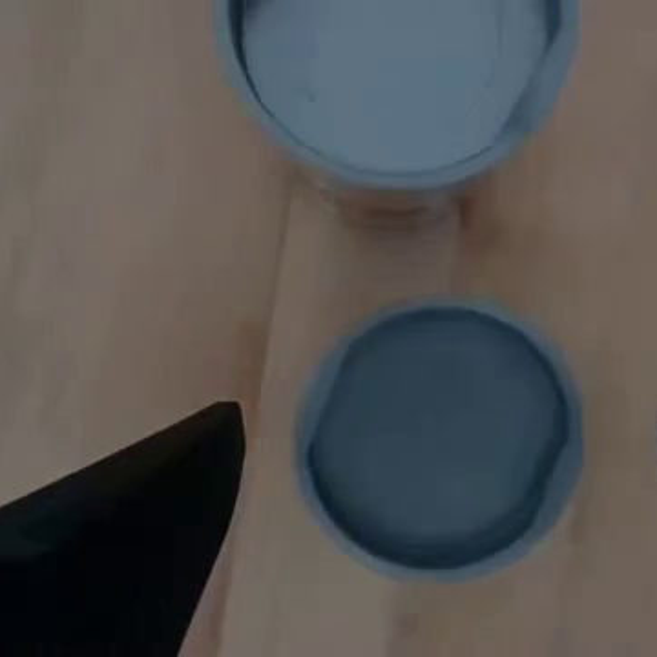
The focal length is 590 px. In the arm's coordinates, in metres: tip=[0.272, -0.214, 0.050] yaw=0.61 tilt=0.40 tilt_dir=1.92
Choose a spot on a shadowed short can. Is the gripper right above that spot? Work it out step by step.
Shadowed short can: pixel (437, 438)
Going straight down, the gripper lands at: (437, 417)
Error right in the image ≈ 0.000 m
Error up in the image ≈ -0.005 m
Image right, in the arm's axes = (cos(yaw), sin(yaw)) = (cos(0.61), sin(0.61)) = (0.820, 0.573)
Image up, in the arm's axes = (-sin(yaw), cos(yaw)) = (-0.573, 0.820)
Move = error right × image right + error up × image up = 0.000 × (0.820, 0.573) + (-0.005) × (-0.573, 0.820) = (0.003, -0.004) m
Target = tip + move = (0.272, -0.214) + (0.003, -0.004) = (0.275, -0.218) m
Length of the move = √(0.003² + (-0.004)²) = 0.005 m
Lined up (within 0.02 m)? 0.005 < 0.02, so yes
